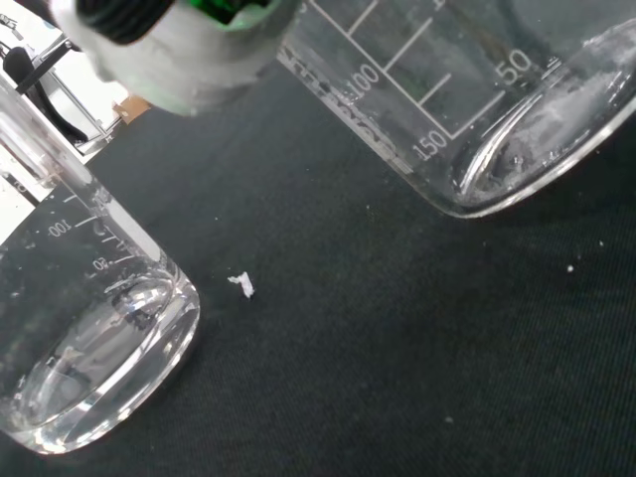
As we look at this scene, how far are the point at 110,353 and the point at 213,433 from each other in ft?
0.152

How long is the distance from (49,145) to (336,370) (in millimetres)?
96

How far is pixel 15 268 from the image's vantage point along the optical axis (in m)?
0.162

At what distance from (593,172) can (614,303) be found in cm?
4.1

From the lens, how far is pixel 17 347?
165 mm

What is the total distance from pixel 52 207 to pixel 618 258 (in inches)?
5.31

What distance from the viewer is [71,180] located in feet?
0.537

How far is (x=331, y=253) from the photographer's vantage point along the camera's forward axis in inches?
6.71

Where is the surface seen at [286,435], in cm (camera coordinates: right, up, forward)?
(-0.7, -4.0, 12.3)

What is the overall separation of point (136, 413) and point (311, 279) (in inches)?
2.28

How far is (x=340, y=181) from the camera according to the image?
20.5 centimetres

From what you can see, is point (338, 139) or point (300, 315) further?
point (338, 139)

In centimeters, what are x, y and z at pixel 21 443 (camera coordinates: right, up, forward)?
(-8.2, -5.6, 16.9)

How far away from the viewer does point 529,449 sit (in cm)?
9.1

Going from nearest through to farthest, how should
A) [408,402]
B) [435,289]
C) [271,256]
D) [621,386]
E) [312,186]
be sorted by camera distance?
[621,386] < [408,402] < [435,289] < [271,256] < [312,186]

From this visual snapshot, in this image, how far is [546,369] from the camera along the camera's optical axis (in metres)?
0.101

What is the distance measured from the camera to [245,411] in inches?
5.37

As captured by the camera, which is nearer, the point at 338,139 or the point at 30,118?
the point at 30,118

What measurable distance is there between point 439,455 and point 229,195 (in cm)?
17.8

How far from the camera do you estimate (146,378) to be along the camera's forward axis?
0.165 meters

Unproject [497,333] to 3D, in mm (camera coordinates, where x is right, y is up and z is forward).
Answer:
(33, -17, 113)

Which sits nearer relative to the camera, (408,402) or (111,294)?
(408,402)

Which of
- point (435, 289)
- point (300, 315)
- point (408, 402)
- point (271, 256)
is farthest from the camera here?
point (271, 256)
